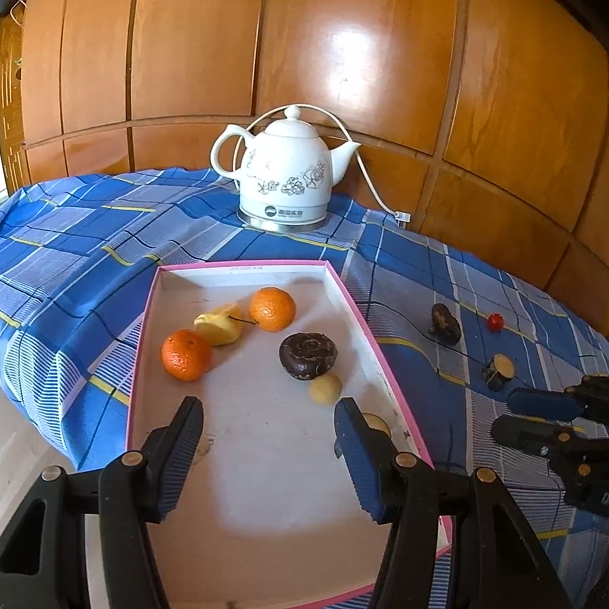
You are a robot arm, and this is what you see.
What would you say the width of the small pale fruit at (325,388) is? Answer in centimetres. 2.5 centimetres
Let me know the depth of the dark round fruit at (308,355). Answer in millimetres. 217 millimetres
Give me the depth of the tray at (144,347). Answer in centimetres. 21.5 centimetres
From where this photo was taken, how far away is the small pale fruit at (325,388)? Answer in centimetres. 20.2 centimetres
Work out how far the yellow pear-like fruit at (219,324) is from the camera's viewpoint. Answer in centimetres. 23.2 centimetres
